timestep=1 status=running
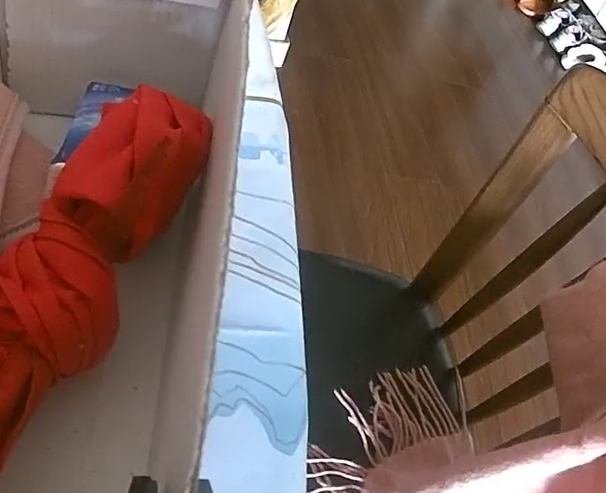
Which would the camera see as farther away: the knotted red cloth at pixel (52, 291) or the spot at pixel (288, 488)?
spot at pixel (288, 488)
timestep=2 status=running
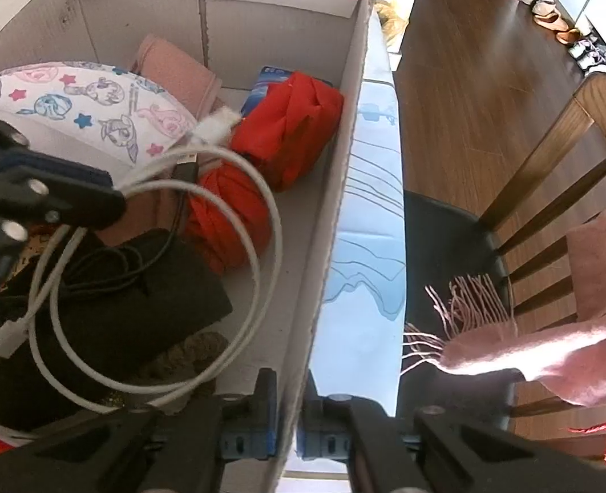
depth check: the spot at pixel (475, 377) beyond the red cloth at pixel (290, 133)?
Yes.
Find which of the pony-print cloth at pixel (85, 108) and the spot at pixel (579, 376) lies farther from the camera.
spot at pixel (579, 376)
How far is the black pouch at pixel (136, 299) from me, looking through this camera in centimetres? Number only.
17.8
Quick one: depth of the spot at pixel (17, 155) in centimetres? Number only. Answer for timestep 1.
24.6
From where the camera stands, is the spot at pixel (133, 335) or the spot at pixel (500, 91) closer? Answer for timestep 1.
spot at pixel (133, 335)
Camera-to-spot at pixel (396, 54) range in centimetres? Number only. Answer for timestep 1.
178.7
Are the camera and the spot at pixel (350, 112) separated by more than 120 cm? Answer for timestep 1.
Yes.
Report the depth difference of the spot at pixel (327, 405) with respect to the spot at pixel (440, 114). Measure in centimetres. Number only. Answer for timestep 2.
-126.8
